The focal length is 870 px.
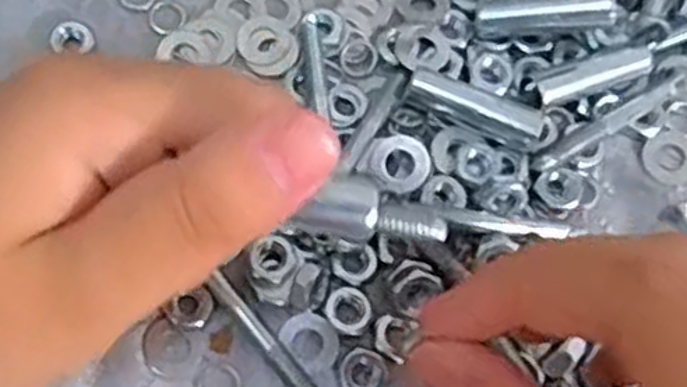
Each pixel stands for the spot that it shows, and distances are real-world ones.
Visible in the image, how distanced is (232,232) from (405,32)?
14.2cm

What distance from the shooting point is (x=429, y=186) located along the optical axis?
25.4 cm

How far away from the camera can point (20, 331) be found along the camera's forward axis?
0.153 meters

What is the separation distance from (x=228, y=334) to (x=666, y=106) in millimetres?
152

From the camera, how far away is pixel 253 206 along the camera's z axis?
15.0cm

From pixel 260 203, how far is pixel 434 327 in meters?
0.050

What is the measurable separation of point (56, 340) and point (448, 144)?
0.142 meters

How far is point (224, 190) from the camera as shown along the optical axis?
14.6cm

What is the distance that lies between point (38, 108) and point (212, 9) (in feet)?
0.406

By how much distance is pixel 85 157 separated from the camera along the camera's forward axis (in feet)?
0.500

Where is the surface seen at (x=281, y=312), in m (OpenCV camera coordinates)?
(-0.018, 0.033, 0.244)

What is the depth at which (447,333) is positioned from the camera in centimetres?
17.9

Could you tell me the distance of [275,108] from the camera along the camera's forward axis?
14.8cm

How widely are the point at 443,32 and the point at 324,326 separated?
0.100 meters

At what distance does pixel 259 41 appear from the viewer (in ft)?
0.877

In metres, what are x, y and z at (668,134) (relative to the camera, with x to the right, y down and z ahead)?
(0.097, -0.018, 0.283)

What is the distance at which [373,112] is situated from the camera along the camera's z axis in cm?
26.0

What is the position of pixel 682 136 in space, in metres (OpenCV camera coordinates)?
(0.102, -0.018, 0.285)
